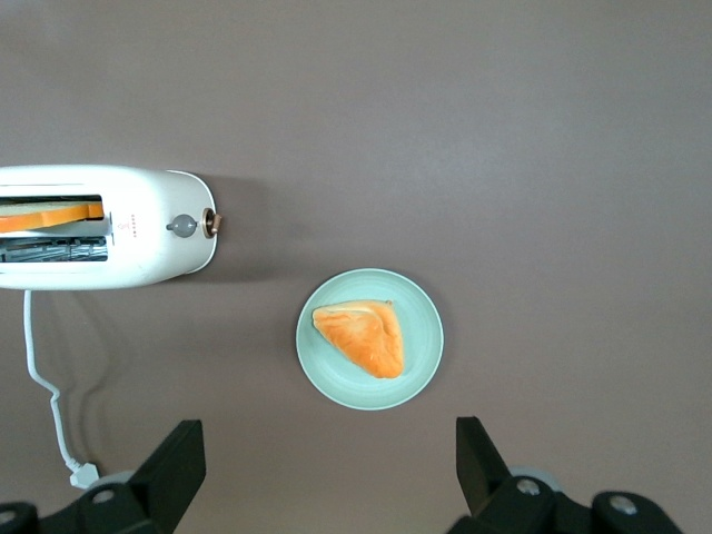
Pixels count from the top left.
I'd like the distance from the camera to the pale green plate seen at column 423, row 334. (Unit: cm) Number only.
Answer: 59.0
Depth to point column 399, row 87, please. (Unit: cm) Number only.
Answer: 55.8
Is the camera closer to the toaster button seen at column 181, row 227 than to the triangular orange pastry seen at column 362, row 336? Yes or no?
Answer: yes
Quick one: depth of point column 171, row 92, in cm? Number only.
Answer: 56.6
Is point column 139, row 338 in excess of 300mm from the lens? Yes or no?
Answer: yes
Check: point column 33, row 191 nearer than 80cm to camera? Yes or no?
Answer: yes
